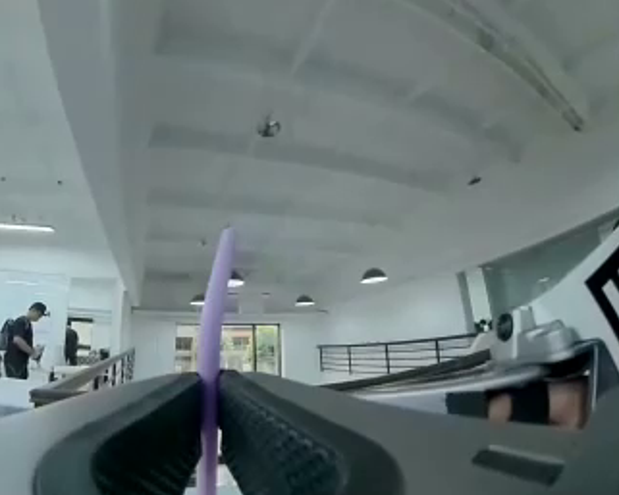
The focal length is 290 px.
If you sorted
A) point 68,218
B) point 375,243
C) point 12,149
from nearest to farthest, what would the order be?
1. point 12,149
2. point 68,218
3. point 375,243

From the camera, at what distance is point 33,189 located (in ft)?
10.896

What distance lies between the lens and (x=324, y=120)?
11.400ft

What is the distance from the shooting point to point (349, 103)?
3116mm

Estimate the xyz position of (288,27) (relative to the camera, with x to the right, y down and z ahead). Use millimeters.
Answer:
(-67, -1884, 2195)

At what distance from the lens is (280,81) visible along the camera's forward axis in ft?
8.484

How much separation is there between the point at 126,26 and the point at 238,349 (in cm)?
670.4

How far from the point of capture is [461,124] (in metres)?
3.843

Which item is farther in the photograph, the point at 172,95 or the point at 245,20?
the point at 172,95

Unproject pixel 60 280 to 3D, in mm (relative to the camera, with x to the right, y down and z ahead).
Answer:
(-4273, 632, 3856)

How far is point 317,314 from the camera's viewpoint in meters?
7.778

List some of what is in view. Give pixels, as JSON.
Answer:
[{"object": "thin purple straw", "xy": [218, 311]}]

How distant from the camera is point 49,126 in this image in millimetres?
2357

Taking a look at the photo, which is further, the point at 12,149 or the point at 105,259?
the point at 105,259

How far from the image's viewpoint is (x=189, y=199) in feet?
14.886

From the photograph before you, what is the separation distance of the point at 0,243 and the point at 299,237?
19.994ft

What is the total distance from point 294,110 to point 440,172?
3058 millimetres

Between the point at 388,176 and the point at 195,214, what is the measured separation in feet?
11.021
